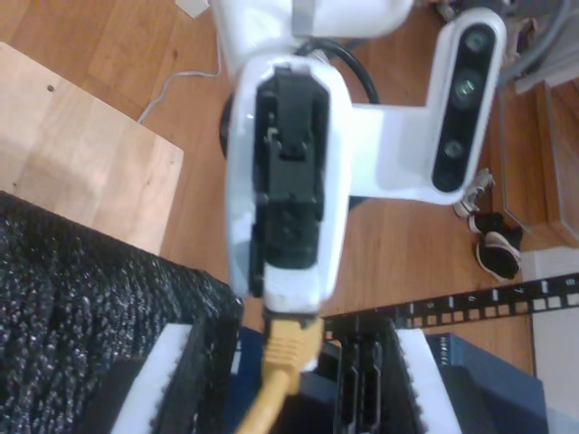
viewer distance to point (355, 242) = 226 cm.
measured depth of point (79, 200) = 63 cm.
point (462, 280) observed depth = 284 cm.
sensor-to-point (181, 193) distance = 174 cm.
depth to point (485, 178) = 328 cm.
